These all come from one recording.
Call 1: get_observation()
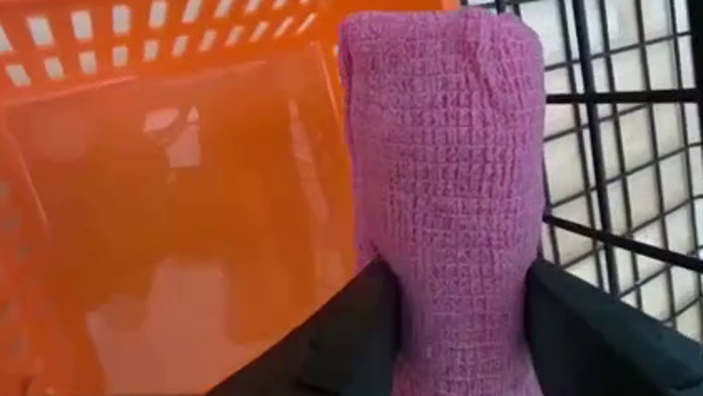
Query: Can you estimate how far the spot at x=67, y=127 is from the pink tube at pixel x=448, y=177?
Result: I'd say 10.7 centimetres.
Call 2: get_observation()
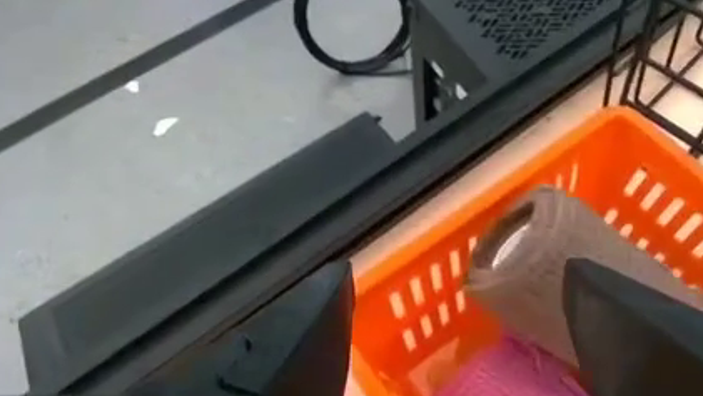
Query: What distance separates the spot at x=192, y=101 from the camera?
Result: Estimated at 140.7 centimetres.
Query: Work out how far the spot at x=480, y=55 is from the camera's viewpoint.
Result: The camera is 59.8 centimetres from the spot at x=480, y=55.
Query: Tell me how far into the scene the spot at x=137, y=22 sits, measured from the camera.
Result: Close to 158.2 centimetres.
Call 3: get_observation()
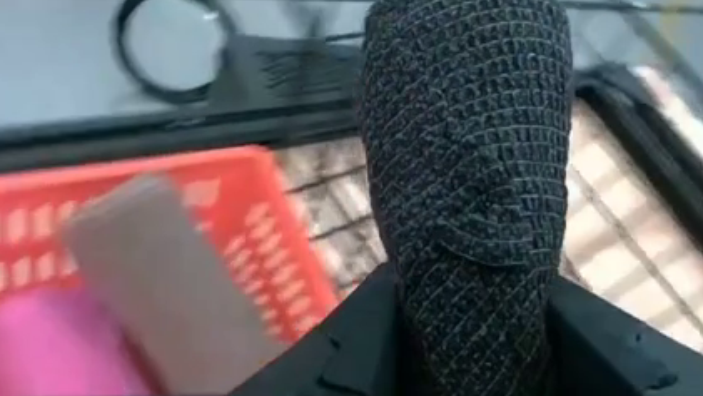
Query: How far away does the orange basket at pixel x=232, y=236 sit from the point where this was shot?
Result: 22.9 centimetres from the camera.
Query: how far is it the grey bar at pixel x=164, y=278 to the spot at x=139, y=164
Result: Around 5.8 centimetres, point to point.
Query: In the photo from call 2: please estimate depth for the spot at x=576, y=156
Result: 15.6 centimetres.
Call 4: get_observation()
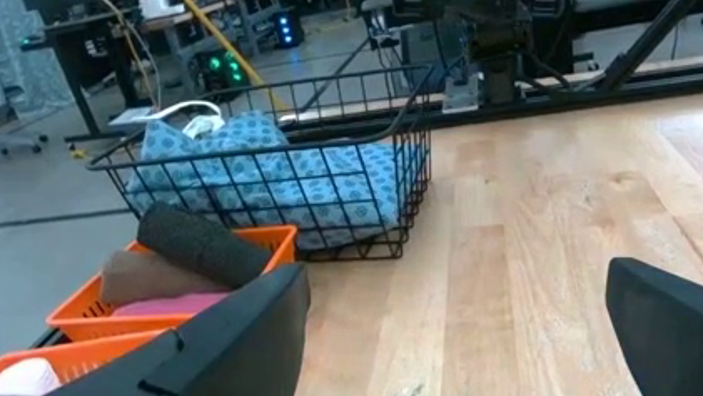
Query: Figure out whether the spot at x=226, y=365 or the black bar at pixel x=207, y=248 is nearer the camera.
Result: The spot at x=226, y=365.
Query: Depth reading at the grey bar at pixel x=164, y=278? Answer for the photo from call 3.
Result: 16.8 centimetres, roughly.
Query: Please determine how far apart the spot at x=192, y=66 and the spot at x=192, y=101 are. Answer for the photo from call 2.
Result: About 12.3 centimetres, straight-line.
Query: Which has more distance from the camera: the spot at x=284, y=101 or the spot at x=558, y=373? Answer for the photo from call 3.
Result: Farther: the spot at x=284, y=101
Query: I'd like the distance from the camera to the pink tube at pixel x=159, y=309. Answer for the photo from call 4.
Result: It's about 40.7 centimetres away.
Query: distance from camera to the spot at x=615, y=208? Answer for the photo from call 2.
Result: Around 17.2 centimetres.
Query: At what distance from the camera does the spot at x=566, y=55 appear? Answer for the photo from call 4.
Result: Roughly 108.1 centimetres.
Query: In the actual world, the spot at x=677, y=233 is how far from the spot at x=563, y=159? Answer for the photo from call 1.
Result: About 9.5 centimetres.
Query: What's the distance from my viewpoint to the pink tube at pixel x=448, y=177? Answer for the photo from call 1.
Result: That's 8.9 centimetres.
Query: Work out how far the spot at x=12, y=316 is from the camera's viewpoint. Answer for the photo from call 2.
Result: About 117.8 centimetres from the camera.
